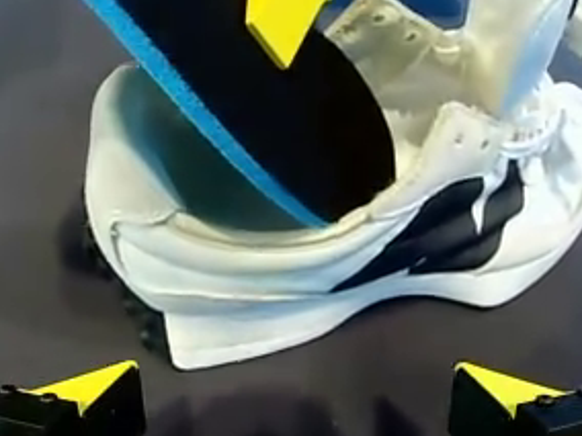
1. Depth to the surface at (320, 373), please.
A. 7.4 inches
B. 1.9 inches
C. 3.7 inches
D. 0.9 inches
A. 7.4 inches
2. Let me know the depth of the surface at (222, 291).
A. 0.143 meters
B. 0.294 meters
A. 0.143 meters
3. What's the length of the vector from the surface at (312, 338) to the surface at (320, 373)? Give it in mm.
17 millimeters
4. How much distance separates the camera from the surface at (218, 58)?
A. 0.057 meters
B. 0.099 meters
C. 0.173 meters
B. 0.099 meters
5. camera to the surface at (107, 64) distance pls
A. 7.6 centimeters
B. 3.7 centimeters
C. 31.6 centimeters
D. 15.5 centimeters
C. 31.6 centimeters
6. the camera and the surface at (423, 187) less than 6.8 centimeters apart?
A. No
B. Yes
A. No
